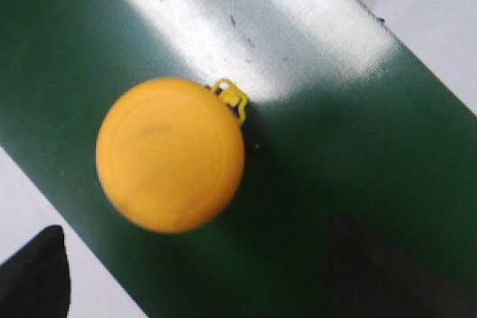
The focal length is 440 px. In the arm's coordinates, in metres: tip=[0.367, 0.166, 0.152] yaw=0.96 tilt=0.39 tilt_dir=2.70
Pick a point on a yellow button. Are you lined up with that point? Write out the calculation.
Yellow button: at (171, 152)
Going straight down, the gripper lands at: (213, 215)
Gap right in the picture ~ -0.007 m
Gap up in the picture ~ 0.027 m
Picture right, in the arm's axes = (cos(yaw), sin(yaw)) = (cos(0.96), sin(0.96)) = (0.574, 0.819)
Picture up, in the arm's axes = (-sin(yaw), cos(yaw)) = (-0.819, 0.574)
Move = gap right * picture right + gap up * picture up = -0.007 * (0.574, 0.819) + 0.027 * (-0.819, 0.574) = (-0.026, 0.010) m
Target = tip + move = (0.367, 0.166) + (-0.026, 0.010) = (0.341, 0.176) m
Distance to move = sqrt((-0.026)**2 + 0.010**2) = 0.028 m
Lined up (within 0.02 m)? 0.028 >= 0.02, so no
